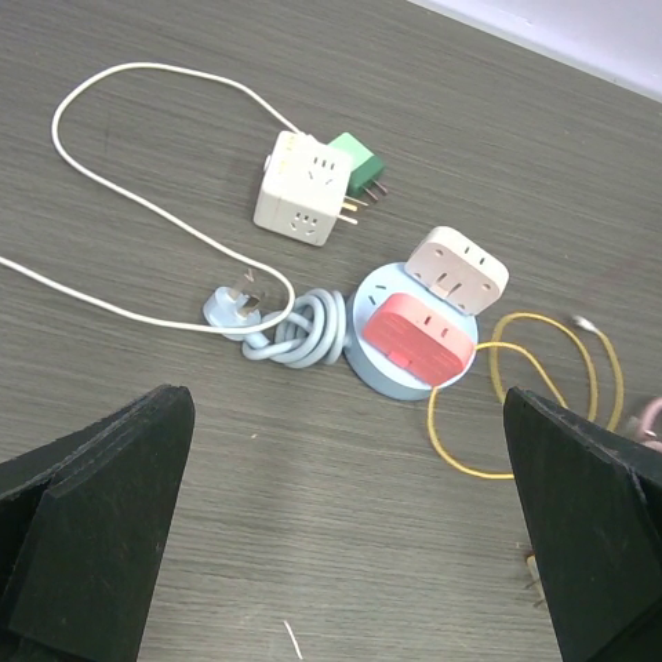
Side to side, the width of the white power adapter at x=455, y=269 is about 6.4cm.
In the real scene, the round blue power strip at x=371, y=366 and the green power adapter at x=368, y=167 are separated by 16.9cm, point to point.
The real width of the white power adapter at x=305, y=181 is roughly 5.9cm.
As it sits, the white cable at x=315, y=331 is 5.3cm tall.
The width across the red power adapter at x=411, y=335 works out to 6.5cm.
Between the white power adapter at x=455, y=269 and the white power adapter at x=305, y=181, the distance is 12.0cm.
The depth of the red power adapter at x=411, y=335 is 33.5cm.
